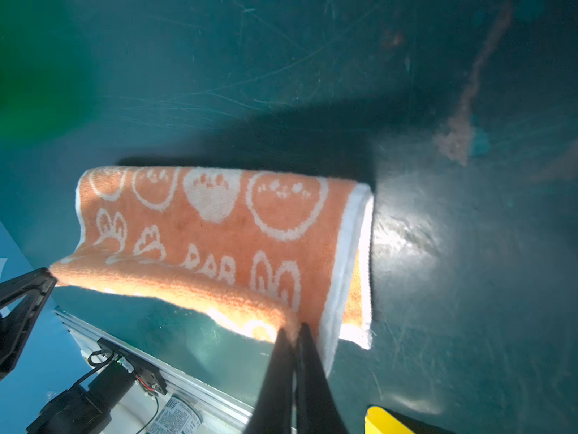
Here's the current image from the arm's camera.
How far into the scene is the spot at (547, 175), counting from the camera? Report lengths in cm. 10.1 cm.
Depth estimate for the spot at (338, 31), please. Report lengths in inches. 4.3 in.
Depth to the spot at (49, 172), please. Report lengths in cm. 30.3 cm.
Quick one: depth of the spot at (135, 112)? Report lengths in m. 0.189 m.
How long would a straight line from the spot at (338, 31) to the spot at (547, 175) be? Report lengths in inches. 4.2 in.
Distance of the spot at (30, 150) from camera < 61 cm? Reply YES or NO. YES.
